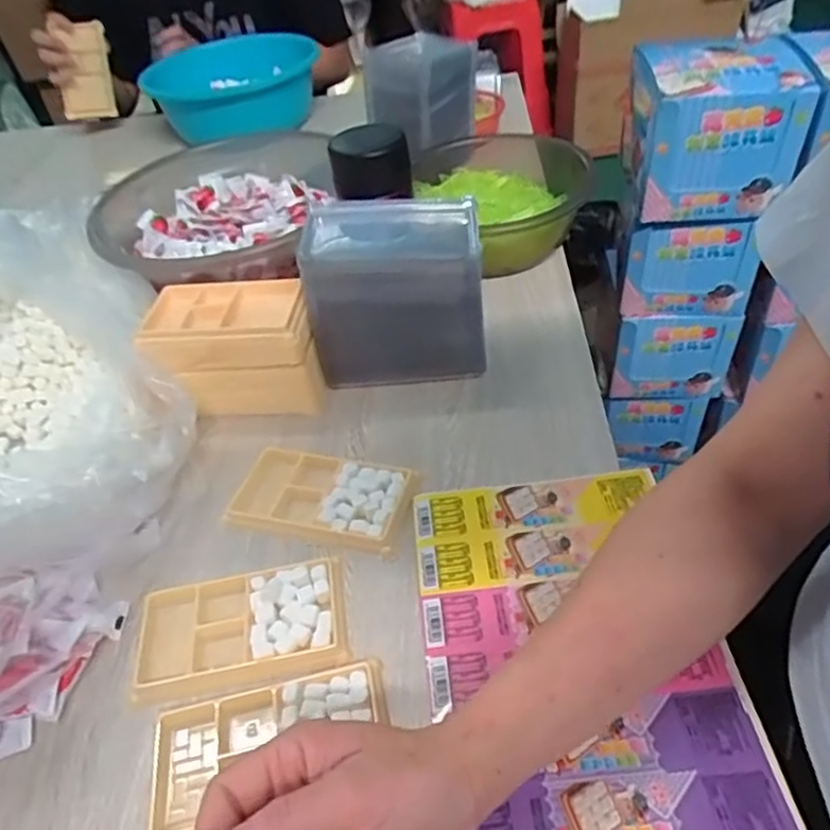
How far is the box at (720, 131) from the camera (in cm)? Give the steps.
Endpoints: (624, 126), (810, 126)
True size ~ 19.9 cm
Apparent size = 810 - 624 = 186 px
Focal length ~ 670 px
Depth = focal length * true size / apparent size = 670 * 19.9 / 186 = 71.7 cm
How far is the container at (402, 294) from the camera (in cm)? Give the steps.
Endpoints: (303, 293), (481, 293)
True size ~ 15.2 cm
Apparent size = 481 - 303 = 178 px
Depth = focal length * true size / apparent size = 670 * 15.2 / 178 = 57.2 cm
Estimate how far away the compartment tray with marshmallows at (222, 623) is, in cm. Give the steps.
Endpoints: (137, 652), (344, 611)
True size ~ 13.5 cm
Apparent size = sqrt((344 - 137)**2 + (652 - 611)**2) = 211 px
Depth = focal length * true size / apparent size = 670 * 13.5 / 211 = 42.9 cm
